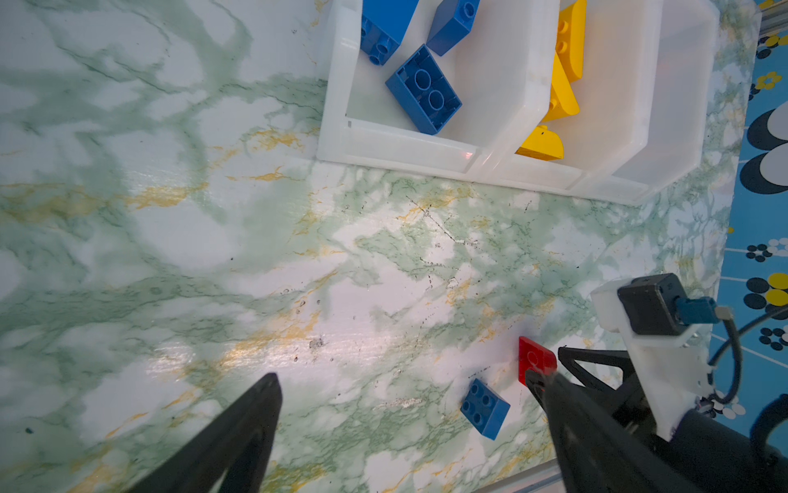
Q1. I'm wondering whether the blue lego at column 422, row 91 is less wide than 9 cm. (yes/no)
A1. Yes

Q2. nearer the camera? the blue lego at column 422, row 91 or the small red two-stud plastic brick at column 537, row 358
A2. The blue lego

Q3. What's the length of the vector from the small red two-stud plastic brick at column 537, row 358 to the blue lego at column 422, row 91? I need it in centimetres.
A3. 25.5 cm

